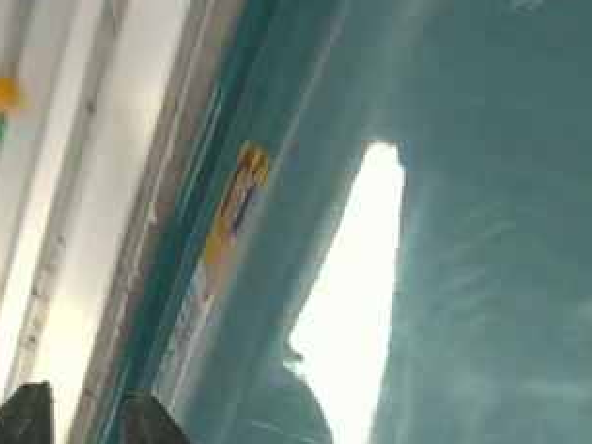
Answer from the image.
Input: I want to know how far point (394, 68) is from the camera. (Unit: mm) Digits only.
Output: 288
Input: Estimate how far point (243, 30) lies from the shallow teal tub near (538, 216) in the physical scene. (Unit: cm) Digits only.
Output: 11.3
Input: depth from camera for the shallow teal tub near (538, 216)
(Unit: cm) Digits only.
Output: 29.8
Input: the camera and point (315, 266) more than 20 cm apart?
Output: yes
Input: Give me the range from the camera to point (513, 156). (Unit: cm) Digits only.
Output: 29.5
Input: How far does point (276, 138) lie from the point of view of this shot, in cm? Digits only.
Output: 28.9
